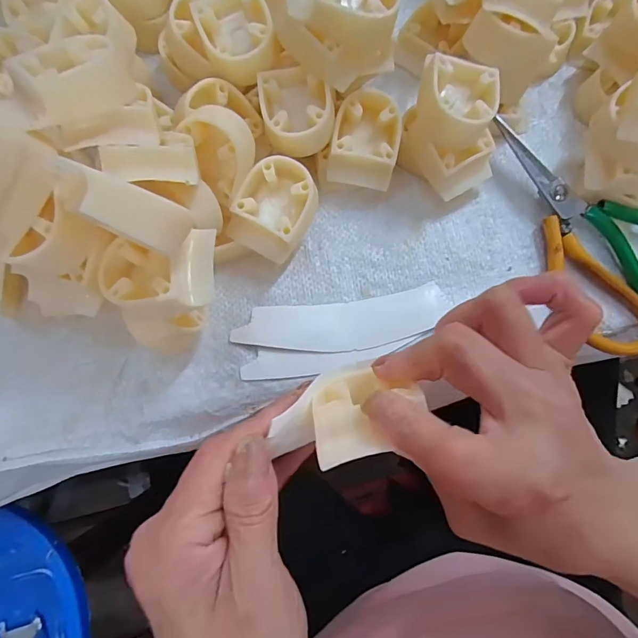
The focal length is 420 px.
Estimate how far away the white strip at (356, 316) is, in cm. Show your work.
Edges: (230, 339), (451, 307)
True span ≈ 15.3 cm
Span in pixels = √((451 - 230)² + (339 - 307)²) = 223 px
Distance = focal length · true span / span in pixels = 420 · 15.3 / 223 = 28.8 cm
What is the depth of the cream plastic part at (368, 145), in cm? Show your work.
Edges: (375, 89), (356, 185)
True span ≈ 7.0 cm
Span in pixels = √((375 - 356)² + (185 - 89)²) = 98 px
Distance = focal length · true span / span in pixels = 420 · 7.0 / 98 = 30.0 cm
